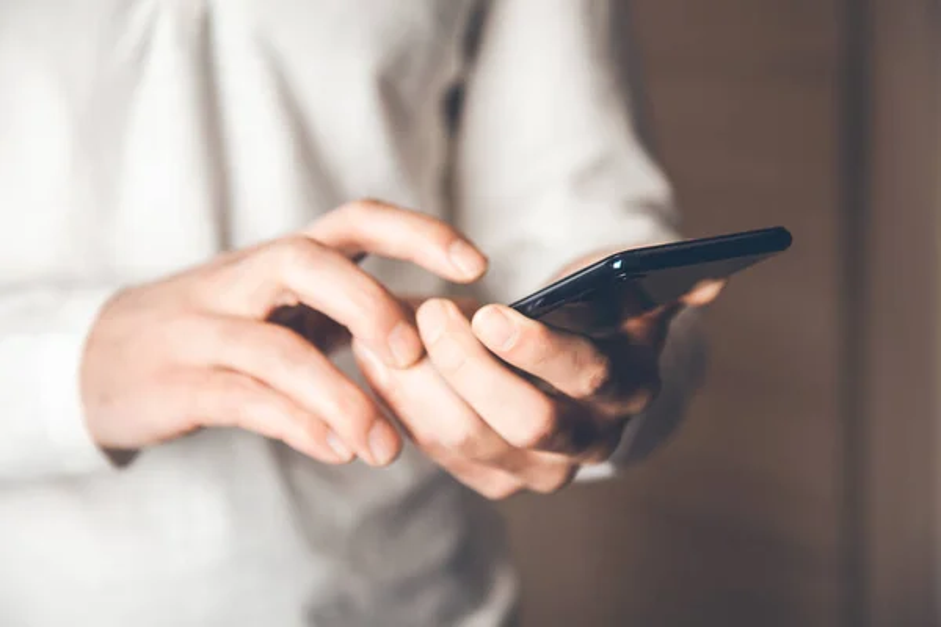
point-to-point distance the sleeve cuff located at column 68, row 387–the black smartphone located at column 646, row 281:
0.265 metres
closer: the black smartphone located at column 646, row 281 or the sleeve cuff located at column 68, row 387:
the black smartphone
